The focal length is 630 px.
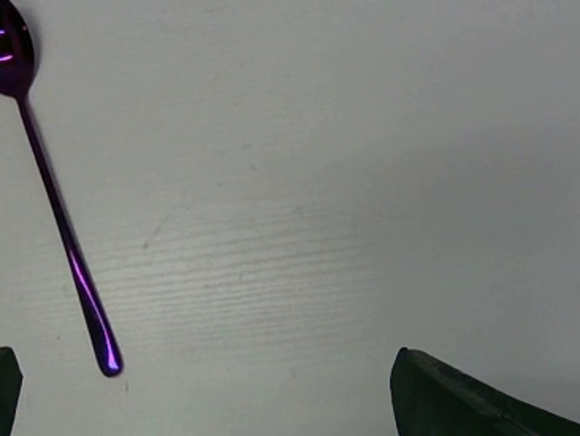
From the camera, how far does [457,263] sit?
0.280 m

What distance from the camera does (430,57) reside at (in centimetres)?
29.8

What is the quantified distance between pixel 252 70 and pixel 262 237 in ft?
0.265

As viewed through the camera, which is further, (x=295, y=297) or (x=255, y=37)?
(x=255, y=37)

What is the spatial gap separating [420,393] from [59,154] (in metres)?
0.238

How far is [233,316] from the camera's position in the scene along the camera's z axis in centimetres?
28.4

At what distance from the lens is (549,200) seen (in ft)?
0.923

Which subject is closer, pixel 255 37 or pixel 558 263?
pixel 558 263

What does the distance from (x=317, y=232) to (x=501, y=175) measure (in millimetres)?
82

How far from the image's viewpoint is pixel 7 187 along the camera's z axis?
30.7 cm

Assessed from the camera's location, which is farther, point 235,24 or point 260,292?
point 235,24

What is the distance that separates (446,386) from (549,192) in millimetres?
188

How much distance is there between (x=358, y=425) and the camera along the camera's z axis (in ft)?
0.886

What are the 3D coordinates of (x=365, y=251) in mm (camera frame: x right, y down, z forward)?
(33, 15, 284)

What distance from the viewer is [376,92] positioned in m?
0.298

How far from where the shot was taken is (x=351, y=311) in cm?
28.0

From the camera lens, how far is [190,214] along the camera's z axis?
295 mm

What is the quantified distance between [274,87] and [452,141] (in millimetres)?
84

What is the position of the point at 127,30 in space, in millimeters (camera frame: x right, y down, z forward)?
(-82, -95, 316)

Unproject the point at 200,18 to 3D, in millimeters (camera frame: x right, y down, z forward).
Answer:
(-45, -98, 313)
